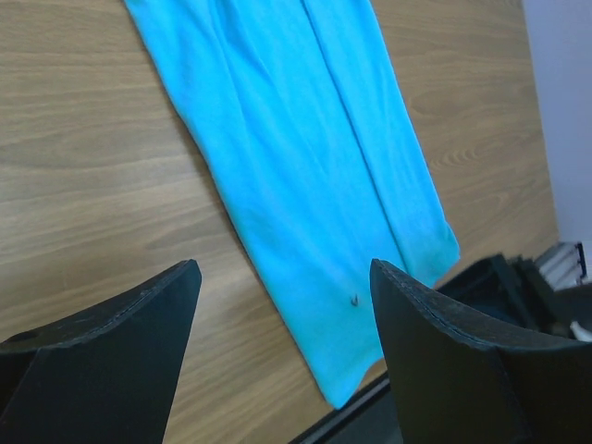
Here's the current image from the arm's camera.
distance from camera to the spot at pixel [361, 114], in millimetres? 347 mm
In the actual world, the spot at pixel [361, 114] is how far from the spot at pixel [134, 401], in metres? 0.314 m
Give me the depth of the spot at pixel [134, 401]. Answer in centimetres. 9.2 cm
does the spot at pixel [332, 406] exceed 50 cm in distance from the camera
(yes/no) No
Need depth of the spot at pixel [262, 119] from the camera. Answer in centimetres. 28.0 cm
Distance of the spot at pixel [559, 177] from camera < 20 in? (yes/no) No
